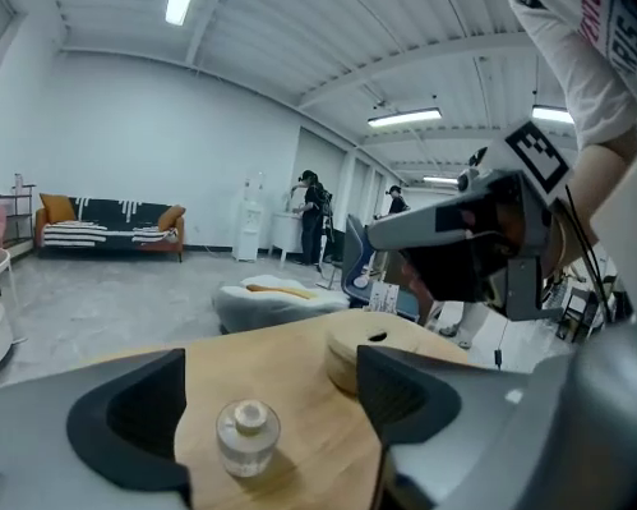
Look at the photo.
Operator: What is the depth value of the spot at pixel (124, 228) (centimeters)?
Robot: Close to 146.5 centimeters.
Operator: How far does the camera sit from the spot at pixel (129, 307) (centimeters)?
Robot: About 88.7 centimeters from the camera.
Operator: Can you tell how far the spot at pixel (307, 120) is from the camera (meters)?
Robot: 3.439 meters or so.
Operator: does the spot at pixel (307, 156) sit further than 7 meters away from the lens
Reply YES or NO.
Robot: NO
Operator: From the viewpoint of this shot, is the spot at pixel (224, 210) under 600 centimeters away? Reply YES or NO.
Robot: YES
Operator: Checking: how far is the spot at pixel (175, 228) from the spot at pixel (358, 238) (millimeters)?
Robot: About 1993 millimeters.
